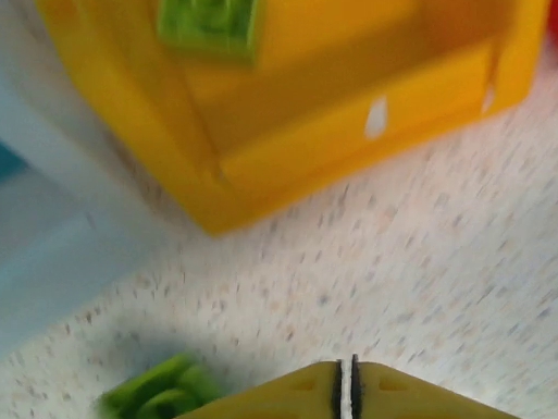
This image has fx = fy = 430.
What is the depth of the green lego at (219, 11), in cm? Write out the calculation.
True size ≈ 3.2 cm
Edge pixels: (159, 6), (256, 14)
Size in pixels = √((256 - 159)² + (14 - 6)²) = 97 px
Distance = focal length · true size / size in pixels = 430 · 3.2 / 97 = 14.2 cm
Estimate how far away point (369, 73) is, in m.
0.17
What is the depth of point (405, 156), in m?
0.17
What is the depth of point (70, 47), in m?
0.09
